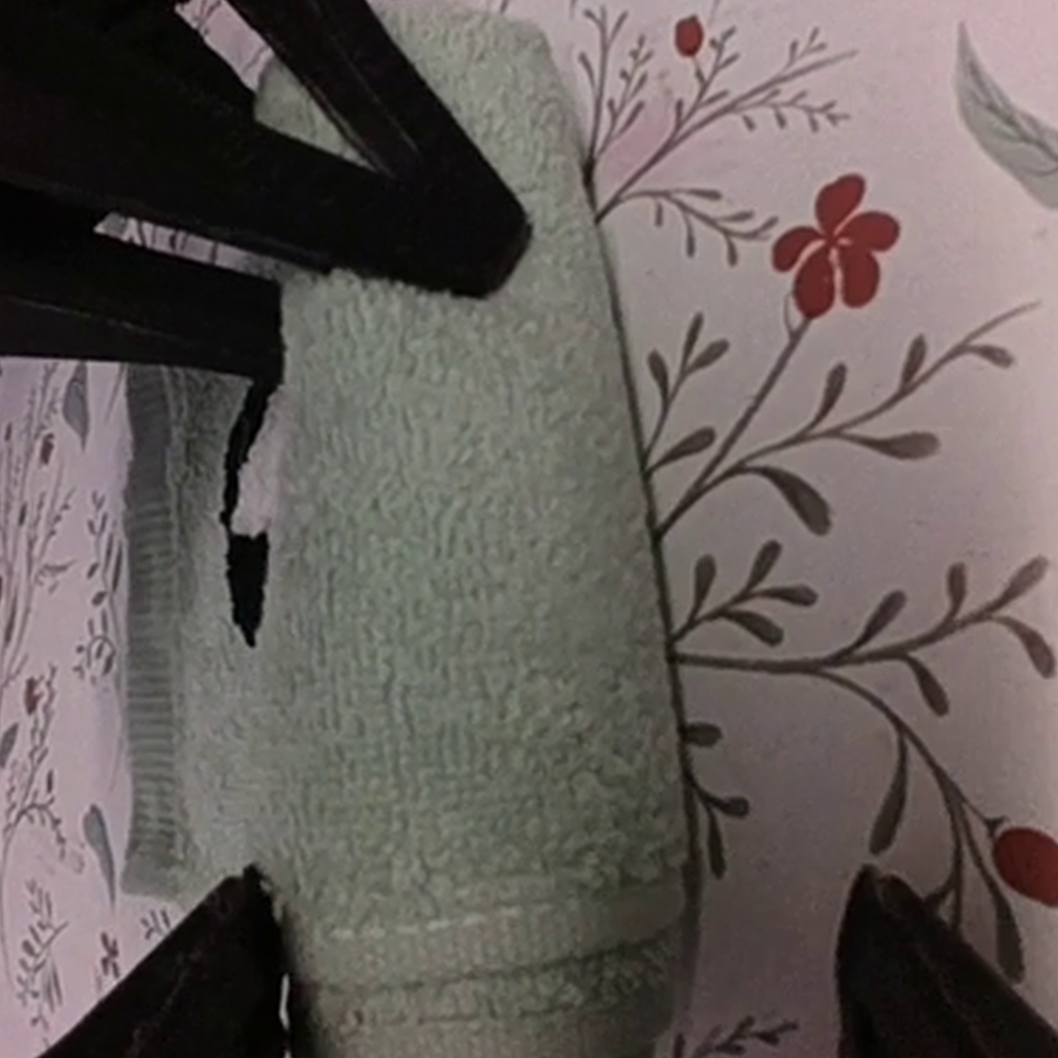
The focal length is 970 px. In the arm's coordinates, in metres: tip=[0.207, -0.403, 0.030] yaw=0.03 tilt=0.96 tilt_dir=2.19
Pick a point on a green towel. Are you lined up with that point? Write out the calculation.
Green towel: at (437, 751)
Going straight down, the gripper lands at: (561, 926)
Gap right in the picture ≈ 0.000 m
Gap up in the picture ≈ 0.019 m
Picture right, in the arm's axes = (cos(yaw), sin(yaw)) = (cos(0.03), sin(0.03)) = (1.000, 0.030)
Picture up, in the arm's axes = (-sin(yaw), cos(yaw)) = (-0.030, 1.000)
Move = gap right · picture right + gap up · picture up = 0.000 · (1.000, 0.030) + 0.019 · (-0.030, 1.000) = (-0.001, 0.019) m
Target = tip + move = (0.207, -0.403) + (-0.001, 0.019) = (0.206, -0.384) m
Distance to move = √((-0.001)² + 0.019²) = 0.019 m
Lined up (within 0.02 m)? 0.019 < 0.02, so yes
